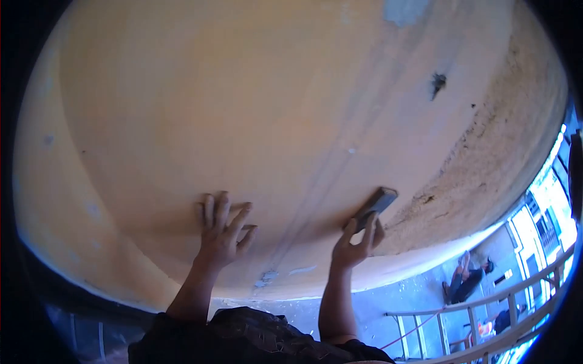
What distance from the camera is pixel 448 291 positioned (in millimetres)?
1773

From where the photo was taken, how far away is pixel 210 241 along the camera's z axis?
11.20 inches

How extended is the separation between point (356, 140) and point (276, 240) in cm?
27.9

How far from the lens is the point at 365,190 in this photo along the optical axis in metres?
0.30

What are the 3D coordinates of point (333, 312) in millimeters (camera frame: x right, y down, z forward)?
(85, 325, 358)

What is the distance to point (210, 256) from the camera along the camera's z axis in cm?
28.3

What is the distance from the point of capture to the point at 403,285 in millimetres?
1739

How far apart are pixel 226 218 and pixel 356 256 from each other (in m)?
0.25

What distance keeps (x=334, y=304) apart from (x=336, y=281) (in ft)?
0.23

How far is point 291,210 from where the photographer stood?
31.3 centimetres

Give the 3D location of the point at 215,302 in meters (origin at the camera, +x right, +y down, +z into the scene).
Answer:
(-0.665, 1.002, 1.130)

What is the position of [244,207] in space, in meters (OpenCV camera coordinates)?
(-0.083, 0.047, 0.280)

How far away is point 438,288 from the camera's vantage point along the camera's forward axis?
1.77 metres

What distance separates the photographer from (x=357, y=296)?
5.032ft

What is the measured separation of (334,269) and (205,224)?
0.27 m

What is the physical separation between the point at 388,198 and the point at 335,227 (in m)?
0.13

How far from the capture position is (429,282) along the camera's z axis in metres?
1.83
